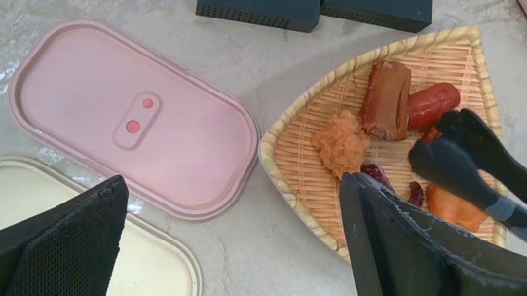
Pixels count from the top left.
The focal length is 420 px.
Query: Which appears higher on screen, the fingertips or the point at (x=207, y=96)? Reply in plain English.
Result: In the picture, the point at (x=207, y=96) appears higher than the fingertips.
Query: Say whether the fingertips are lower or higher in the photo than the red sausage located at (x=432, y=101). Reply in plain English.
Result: The fingertips are lower in the photo.
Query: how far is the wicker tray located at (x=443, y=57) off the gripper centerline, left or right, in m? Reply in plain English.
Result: Estimate: 0.164 m right.
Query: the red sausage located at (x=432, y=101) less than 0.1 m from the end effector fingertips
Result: No.
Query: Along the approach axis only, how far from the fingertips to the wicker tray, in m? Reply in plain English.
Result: 0.191 m more.
